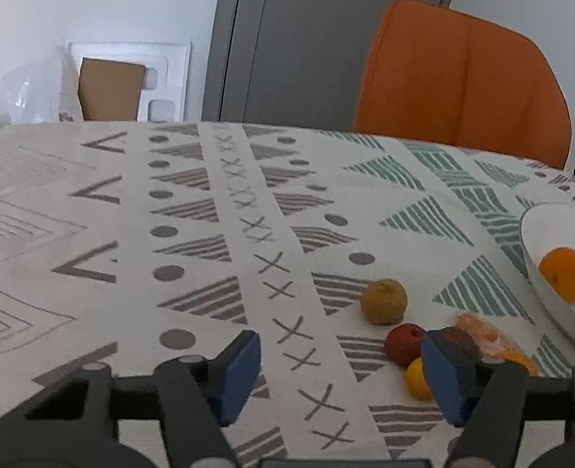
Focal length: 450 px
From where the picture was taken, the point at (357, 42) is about 1.58 meters away.
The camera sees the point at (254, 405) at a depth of 0.20 meters.
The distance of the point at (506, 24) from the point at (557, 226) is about 1.22 meters.
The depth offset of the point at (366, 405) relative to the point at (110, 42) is -1.19 meters.
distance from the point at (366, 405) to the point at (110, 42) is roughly 1.57 meters
